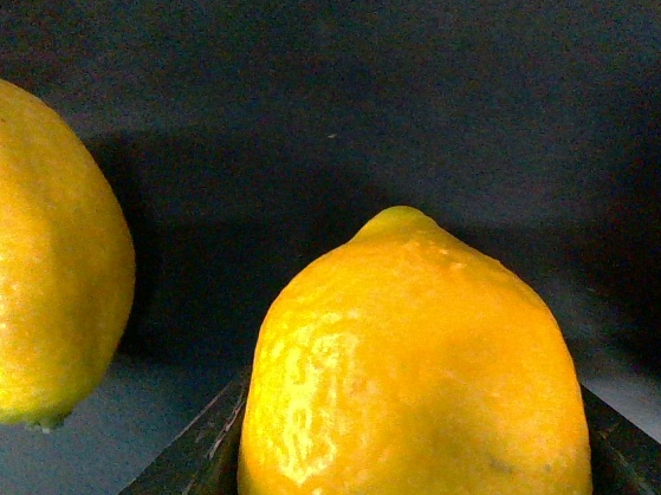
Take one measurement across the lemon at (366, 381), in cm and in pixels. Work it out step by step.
Physical size ≈ 5.3 cm
Endpoints: (252, 381), (577, 381)
Size in the image = 577 − 252 = 325 px
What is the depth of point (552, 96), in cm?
14.5
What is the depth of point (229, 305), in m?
0.148
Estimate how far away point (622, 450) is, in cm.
7.1
